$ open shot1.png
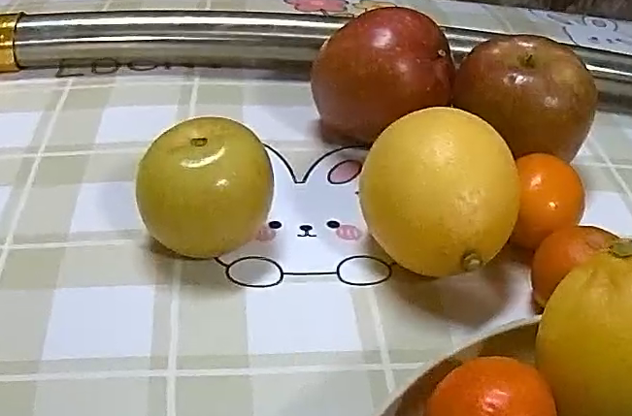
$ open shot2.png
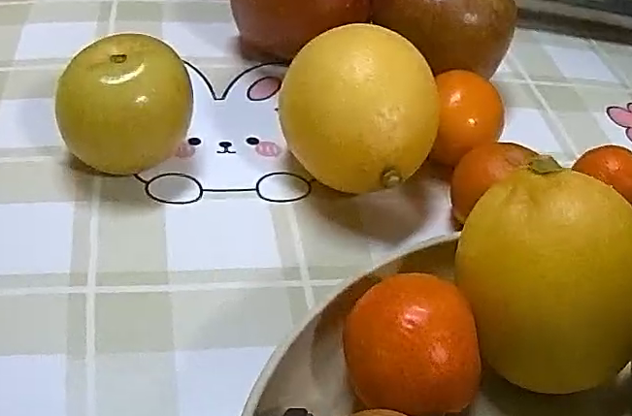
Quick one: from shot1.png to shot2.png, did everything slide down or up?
up

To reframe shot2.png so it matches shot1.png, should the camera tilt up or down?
up

